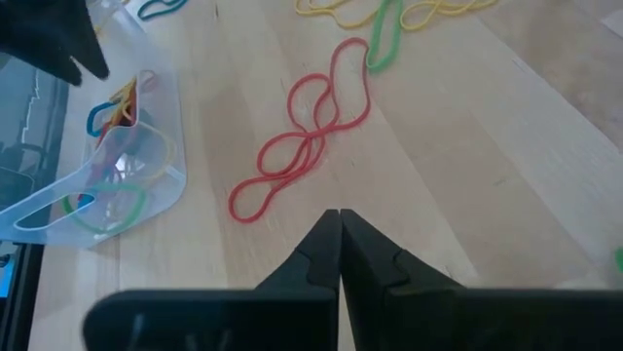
Work out which of the spot at (x=364, y=104) and the spot at (x=36, y=152) is closer to the camera.
The spot at (x=364, y=104) is closest.
State how much farther from the camera the spot at (x=271, y=178) is than the spot at (x=272, y=282).
172 millimetres more distance.
So how far away from us is the spot at (x=584, y=87) in this picture?
181 millimetres.
Is the camera closer to the spot at (x=127, y=42) than to the spot at (x=508, y=110)?
Nope
What distance is there between the spot at (x=508, y=110) and the spot at (x=127, y=42)?
They're about 446 millimetres apart.
